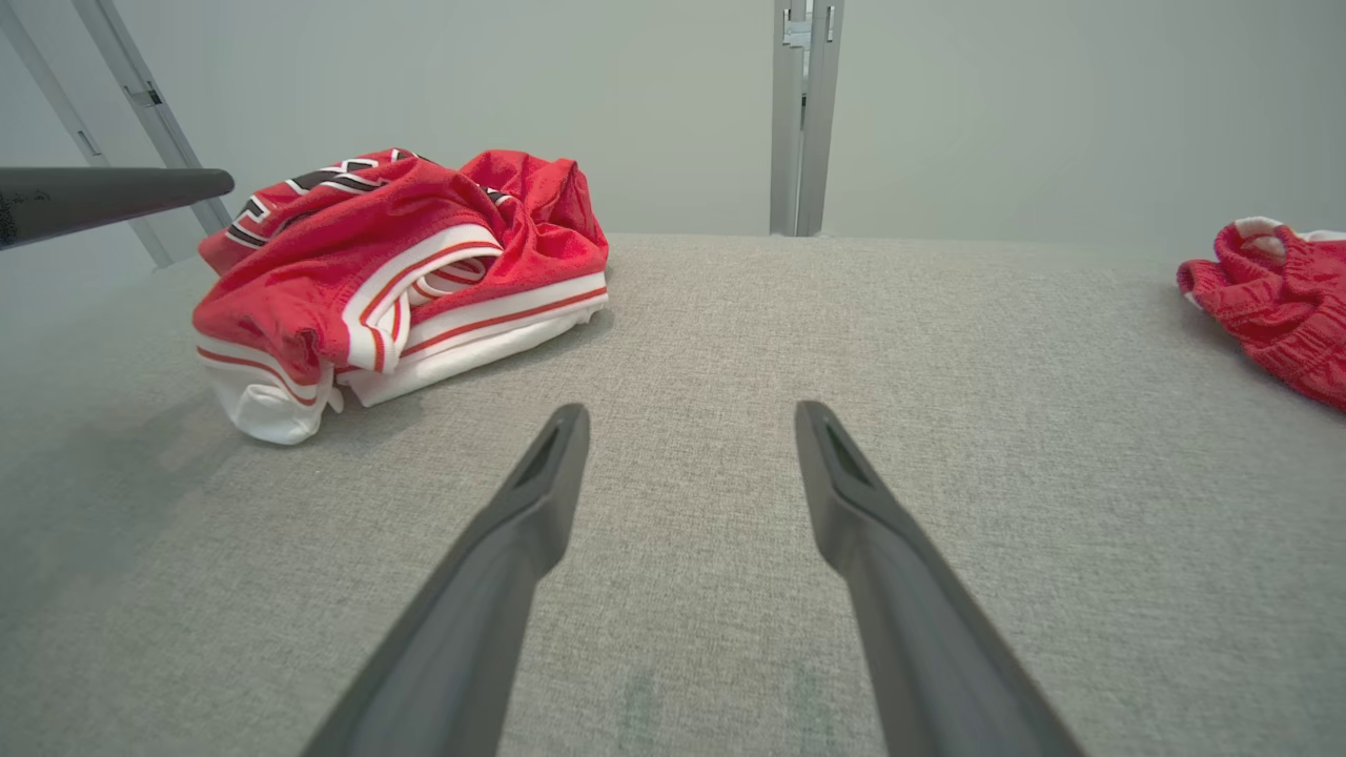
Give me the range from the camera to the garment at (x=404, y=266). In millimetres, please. 249
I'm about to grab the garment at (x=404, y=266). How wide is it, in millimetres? 117
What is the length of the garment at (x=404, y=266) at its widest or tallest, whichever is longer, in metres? 0.206
